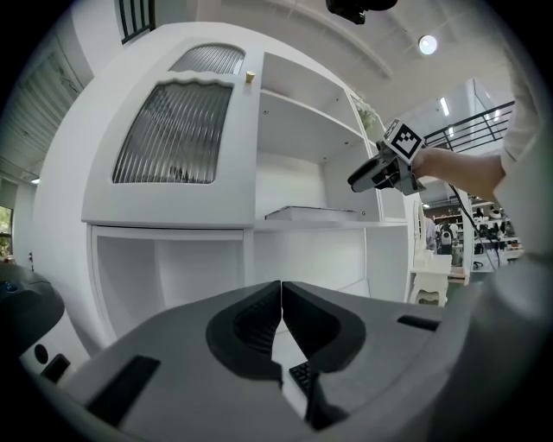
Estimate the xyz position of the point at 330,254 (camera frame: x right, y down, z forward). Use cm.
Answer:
(23.5, 15.8, 55.6)

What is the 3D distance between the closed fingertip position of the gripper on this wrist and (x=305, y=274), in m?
0.43

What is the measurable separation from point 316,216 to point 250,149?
20.7 cm

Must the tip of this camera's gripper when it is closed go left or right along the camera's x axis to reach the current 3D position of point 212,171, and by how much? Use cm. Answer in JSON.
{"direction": "left", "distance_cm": 10.4}

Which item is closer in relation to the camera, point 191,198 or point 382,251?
point 191,198

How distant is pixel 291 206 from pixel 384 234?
59.2cm

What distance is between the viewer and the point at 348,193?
459 millimetres

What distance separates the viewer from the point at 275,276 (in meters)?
0.45

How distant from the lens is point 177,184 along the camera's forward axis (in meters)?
0.15

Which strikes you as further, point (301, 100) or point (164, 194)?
point (301, 100)

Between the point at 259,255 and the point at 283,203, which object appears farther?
the point at 283,203

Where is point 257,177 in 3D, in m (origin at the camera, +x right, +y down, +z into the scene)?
(-0.075, -0.154, 0.461)

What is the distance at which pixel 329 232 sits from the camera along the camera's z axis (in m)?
0.57

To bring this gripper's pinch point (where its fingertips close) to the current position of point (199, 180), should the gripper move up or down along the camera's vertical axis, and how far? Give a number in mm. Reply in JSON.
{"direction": "up", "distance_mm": 109}

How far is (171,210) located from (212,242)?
10.58 inches

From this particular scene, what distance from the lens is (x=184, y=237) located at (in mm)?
159

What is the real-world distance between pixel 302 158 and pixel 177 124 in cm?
48.1

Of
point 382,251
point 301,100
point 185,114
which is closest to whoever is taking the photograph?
point 185,114

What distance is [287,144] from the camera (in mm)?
442

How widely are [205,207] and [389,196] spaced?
2.448ft

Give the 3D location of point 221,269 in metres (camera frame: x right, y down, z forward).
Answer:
(-0.183, 0.163, 0.386)

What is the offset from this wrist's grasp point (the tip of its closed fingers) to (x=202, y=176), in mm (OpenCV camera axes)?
(-118, -116, 58)

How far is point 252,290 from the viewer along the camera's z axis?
0.09 meters

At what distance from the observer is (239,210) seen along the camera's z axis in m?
0.18

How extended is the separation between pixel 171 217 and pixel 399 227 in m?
0.79

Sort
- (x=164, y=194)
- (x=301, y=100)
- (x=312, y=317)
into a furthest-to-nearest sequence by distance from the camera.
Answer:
(x=301, y=100) > (x=164, y=194) > (x=312, y=317)

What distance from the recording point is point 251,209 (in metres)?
0.19
